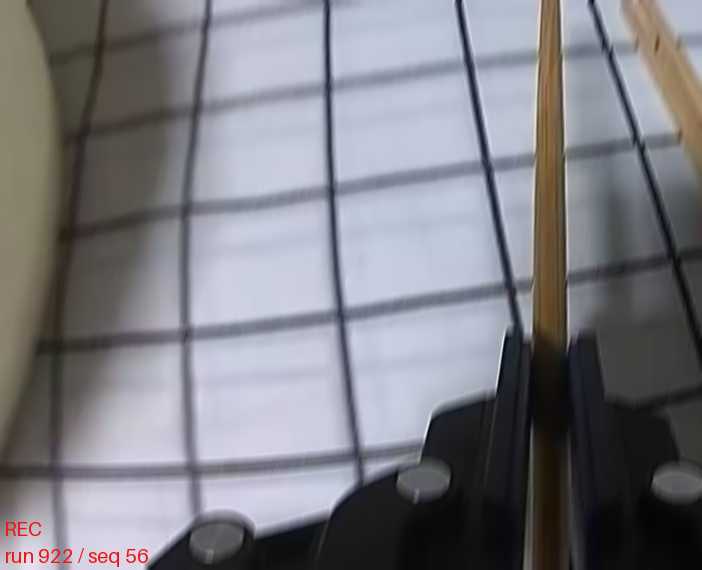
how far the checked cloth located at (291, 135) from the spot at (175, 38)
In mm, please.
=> 70 millimetres
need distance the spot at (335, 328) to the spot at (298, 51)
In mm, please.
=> 100 millimetres
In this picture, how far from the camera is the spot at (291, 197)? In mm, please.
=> 201 millimetres
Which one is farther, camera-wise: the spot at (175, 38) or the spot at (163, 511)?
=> the spot at (175, 38)
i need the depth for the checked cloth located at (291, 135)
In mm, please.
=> 209 millimetres
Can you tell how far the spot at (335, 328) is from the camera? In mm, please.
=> 184 millimetres
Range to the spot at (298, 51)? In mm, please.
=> 221 millimetres
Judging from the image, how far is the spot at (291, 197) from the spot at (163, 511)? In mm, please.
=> 100 millimetres
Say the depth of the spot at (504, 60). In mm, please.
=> 203 millimetres
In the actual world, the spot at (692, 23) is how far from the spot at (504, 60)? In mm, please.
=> 70 millimetres
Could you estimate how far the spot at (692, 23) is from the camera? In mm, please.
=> 195 millimetres
